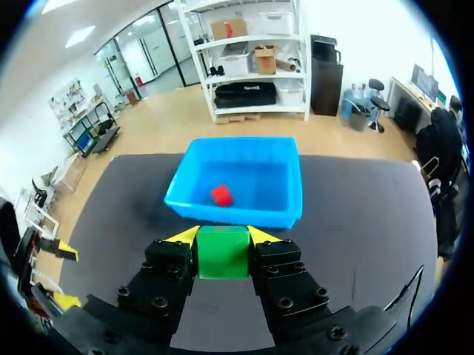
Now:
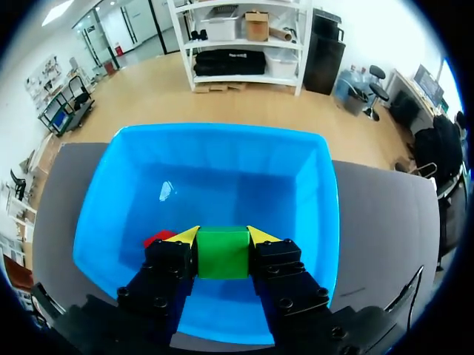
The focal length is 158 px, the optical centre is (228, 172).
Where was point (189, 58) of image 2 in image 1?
[209, 92]
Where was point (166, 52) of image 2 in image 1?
[185, 85]
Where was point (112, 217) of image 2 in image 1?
[187, 186]
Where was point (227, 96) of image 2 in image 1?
[245, 126]
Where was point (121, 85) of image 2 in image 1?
[145, 114]
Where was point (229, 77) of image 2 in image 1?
[246, 108]
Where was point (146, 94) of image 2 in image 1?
[171, 124]
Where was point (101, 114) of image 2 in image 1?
[127, 140]
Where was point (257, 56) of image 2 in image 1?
[268, 87]
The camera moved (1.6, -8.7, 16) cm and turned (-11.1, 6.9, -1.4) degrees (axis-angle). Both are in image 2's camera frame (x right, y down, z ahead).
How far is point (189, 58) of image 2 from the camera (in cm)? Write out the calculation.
Match in image 1: (209, 92)
Lens distortion: too large to triangulate
Estimated depth ~ 122.7 cm
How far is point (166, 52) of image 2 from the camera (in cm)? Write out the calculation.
Match in image 1: (185, 85)
Lens distortion: too large to triangulate
Estimated depth ~ 232.6 cm
